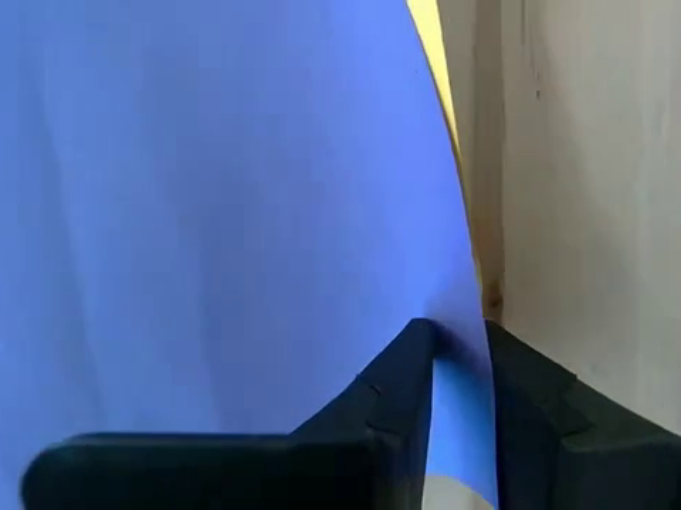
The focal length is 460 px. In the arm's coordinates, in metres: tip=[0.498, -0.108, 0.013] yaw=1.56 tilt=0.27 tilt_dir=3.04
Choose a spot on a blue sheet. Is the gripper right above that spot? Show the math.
Blue sheet: pixel (209, 233)
Where the gripper would land: (448, 338)
Error right in the image: about -0.059 m
Error up in the image: about 0.025 m
Image right, in the arm's axes = (cos(yaw), sin(yaw)) = (cos(1.56), sin(1.56)) = (0.011, 1.000)
Image up, in the arm's axes = (-sin(yaw), cos(yaw)) = (-1.000, 0.011)
Move = error right * image right + error up * image up = -0.059 * (0.011, 1.000) + 0.025 * (-1.000, 0.011) = (-0.026, -0.059) m
Target = tip + move = (0.498, -0.108) + (-0.026, -0.059) = (0.472, -0.167) m
Length of the move = sqrt((-0.026)^2 + (-0.059)^2) = 0.064 m
Lined up (within 0.02 m)? 0.064 >= 0.02, so no
